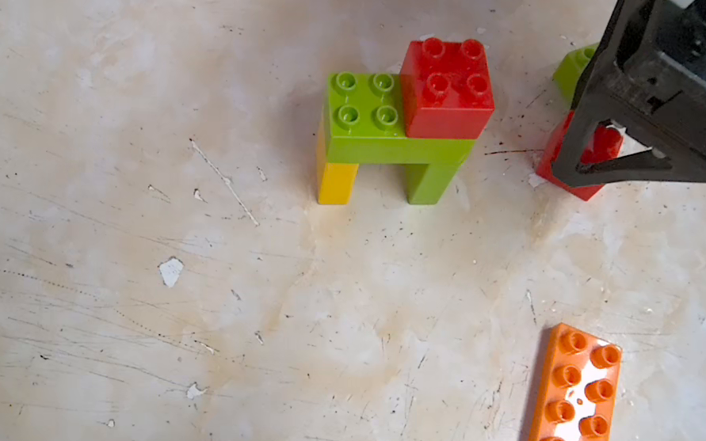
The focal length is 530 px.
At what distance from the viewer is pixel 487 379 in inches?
9.85

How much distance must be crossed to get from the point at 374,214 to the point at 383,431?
0.10 metres

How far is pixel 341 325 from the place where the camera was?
0.25 metres

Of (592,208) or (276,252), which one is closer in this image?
(276,252)

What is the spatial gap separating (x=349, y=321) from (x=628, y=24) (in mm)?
161

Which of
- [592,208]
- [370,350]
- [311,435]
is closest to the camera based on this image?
[311,435]

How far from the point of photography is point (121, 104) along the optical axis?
280 mm

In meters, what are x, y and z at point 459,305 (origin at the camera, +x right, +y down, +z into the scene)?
(0.051, 0.040, 0.263)

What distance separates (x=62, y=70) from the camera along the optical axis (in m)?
0.28

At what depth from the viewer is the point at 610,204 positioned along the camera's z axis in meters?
0.30

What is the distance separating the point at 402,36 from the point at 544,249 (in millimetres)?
143

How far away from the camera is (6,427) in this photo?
20.7 centimetres

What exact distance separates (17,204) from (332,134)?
15.7cm

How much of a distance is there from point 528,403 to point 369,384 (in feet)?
0.25

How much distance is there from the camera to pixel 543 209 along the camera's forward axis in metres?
0.29

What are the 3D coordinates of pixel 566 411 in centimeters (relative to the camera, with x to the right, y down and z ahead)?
(9.5, 8.1, 23.8)

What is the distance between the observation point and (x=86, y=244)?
0.25 m

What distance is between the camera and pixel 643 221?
0.30 metres

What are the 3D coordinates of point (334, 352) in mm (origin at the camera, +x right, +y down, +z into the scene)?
(-9, 58, 243)

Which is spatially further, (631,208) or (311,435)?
(631,208)

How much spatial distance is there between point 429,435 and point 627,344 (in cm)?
11.1

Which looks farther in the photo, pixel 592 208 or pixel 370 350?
pixel 592 208

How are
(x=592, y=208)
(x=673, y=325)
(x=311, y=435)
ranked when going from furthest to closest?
(x=592, y=208)
(x=673, y=325)
(x=311, y=435)
